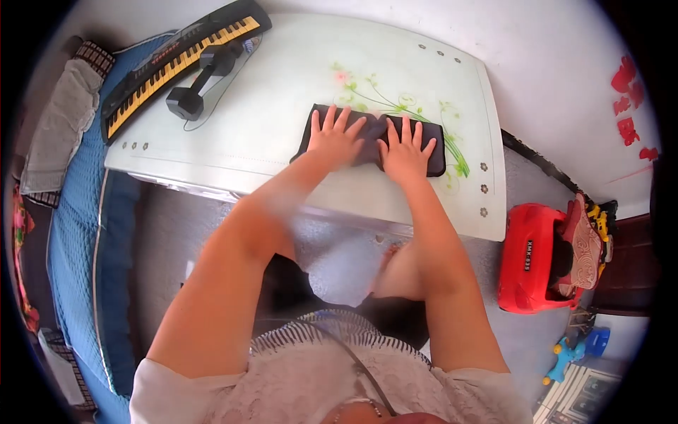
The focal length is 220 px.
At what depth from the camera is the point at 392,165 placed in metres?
0.437

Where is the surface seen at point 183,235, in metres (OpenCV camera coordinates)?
(-0.775, 0.129, 0.908)

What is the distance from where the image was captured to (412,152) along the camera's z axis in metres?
0.437

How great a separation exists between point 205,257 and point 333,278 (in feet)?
2.393

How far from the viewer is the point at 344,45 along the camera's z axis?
53.2 centimetres

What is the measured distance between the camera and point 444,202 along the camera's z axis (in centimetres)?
46.7

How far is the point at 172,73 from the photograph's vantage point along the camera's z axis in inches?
17.49

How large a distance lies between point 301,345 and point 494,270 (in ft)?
3.655

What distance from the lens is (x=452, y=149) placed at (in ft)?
1.607

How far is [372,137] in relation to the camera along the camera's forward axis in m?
0.461

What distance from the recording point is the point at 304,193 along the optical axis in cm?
38.5

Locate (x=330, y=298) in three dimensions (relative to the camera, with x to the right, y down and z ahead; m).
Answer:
(-0.021, 0.376, 0.878)

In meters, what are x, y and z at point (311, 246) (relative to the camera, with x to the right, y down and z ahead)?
(-0.098, 0.153, 0.898)

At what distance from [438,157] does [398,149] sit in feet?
0.386

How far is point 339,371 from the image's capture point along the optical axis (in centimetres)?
19.1
